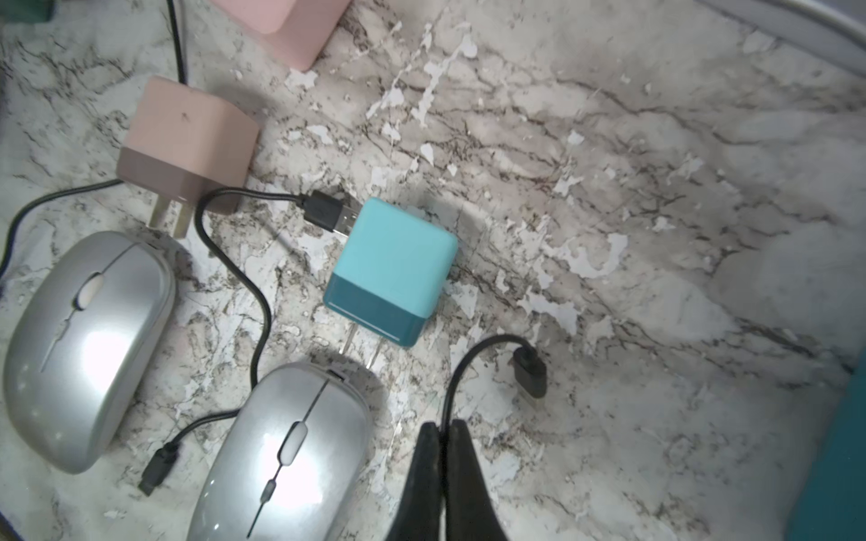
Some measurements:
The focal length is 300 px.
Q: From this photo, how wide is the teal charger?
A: Probably around 41 mm.
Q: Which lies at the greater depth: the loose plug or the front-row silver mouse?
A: That's the loose plug.
